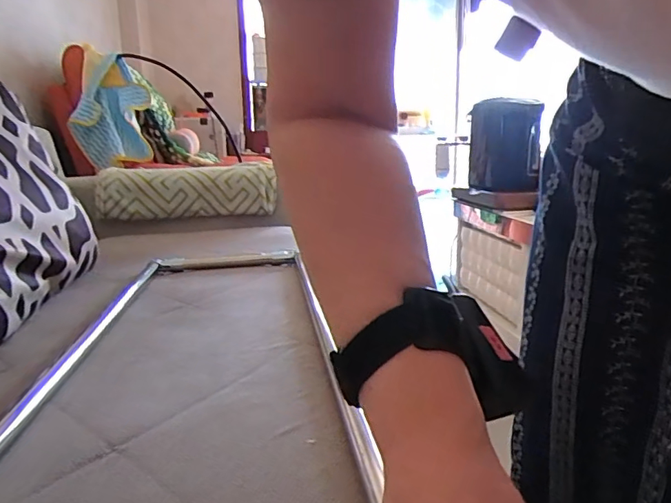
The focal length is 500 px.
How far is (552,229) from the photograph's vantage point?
0.459 meters

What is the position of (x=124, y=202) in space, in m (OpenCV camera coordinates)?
(-0.574, -0.132, 1.357)

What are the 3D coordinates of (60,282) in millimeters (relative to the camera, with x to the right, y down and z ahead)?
(-464, 53, 843)

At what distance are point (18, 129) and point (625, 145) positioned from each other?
883 millimetres

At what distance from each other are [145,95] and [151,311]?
3.567 ft

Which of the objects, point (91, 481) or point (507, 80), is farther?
point (507, 80)

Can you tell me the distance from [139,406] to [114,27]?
67.39 inches

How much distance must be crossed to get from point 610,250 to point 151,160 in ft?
4.970

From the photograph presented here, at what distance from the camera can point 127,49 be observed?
6.121 feet

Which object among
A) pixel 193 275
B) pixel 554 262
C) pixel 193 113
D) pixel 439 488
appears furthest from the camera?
pixel 193 113

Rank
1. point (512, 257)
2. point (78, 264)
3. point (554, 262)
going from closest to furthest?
point (554, 262)
point (78, 264)
point (512, 257)

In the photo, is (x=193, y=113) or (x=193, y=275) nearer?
(x=193, y=275)

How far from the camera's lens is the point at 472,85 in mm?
1543

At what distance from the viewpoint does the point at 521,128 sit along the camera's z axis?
59.39 inches

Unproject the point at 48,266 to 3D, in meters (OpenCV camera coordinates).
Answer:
(-0.461, 0.024, 0.801)

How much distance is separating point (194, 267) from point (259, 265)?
0.448 ft

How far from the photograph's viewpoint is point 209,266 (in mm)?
1082

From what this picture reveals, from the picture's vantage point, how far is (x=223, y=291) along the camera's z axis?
927mm

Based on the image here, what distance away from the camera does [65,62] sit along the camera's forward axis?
4.338ft

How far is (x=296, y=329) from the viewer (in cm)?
71.2

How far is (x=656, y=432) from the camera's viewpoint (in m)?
0.438

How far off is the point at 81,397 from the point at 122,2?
179.9 centimetres
